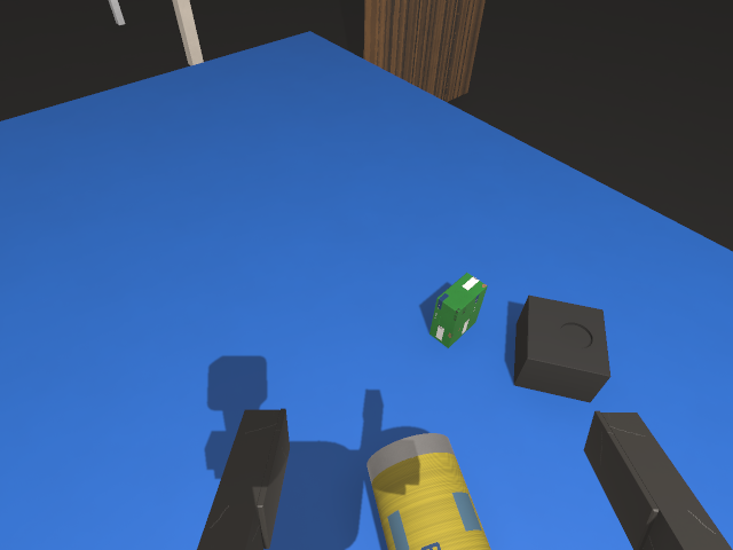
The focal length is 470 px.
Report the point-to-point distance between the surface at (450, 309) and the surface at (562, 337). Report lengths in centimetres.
10.7
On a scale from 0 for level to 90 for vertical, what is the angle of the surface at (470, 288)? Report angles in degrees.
0
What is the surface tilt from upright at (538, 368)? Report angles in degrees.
0
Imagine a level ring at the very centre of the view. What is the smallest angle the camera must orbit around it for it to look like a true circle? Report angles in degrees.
42
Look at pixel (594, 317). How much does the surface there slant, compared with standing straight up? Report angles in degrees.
90
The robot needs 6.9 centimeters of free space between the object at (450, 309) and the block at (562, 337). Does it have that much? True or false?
false
